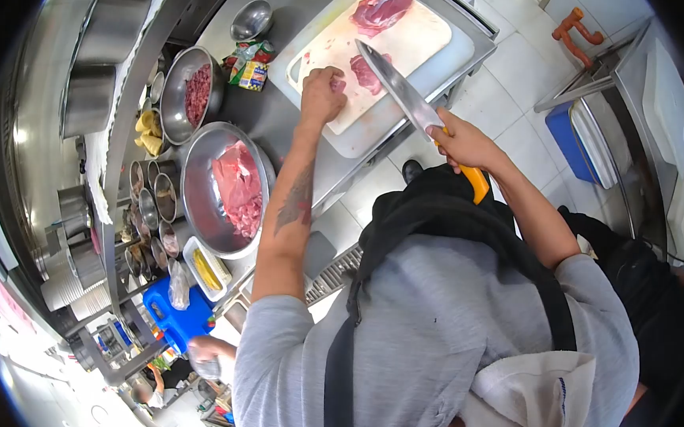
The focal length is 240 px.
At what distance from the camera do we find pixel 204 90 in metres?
0.620

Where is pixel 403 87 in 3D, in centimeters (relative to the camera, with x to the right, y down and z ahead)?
(10.9, -22.6, 38.2)

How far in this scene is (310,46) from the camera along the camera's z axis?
0.480m

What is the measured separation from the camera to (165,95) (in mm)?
618

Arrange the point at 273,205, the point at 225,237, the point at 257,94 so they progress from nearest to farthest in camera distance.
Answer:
the point at 273,205
the point at 257,94
the point at 225,237

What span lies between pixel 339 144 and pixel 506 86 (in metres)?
1.233

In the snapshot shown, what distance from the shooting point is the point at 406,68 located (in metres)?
0.418

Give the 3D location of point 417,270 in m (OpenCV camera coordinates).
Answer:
(0.083, 0.062, 0.251)

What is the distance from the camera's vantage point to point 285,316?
0.271 metres

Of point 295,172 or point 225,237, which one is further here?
point 225,237

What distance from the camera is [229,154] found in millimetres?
571

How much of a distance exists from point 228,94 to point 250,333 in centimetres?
68.6

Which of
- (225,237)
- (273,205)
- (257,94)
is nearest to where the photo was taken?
(273,205)

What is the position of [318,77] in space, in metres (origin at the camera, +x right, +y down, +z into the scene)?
(-0.046, -0.264, 0.415)

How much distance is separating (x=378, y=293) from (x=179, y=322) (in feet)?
3.093

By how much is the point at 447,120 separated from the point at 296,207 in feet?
0.937

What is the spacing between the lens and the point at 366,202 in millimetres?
1430

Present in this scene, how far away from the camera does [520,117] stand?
1.054 m

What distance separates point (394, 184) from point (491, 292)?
118.6 centimetres

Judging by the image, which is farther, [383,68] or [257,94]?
[257,94]

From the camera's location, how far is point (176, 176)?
0.787 metres

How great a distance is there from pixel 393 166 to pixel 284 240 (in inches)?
42.39

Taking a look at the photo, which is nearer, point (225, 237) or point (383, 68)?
point (383, 68)
